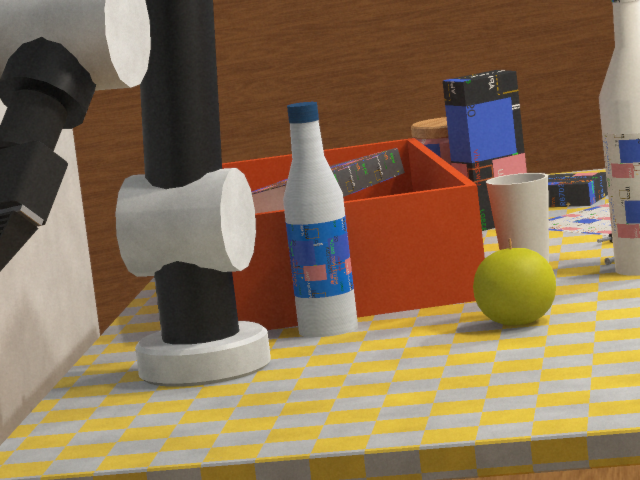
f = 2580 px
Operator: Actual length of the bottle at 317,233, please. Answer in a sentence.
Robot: My estimate is 0.23 metres.
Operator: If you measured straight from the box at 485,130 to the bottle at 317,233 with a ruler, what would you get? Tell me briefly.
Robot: Around 0.54 metres, point to point.
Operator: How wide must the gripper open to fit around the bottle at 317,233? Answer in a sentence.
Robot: I'd estimate 0.06 metres.
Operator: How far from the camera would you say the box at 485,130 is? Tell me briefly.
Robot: Maybe 3.05 metres.
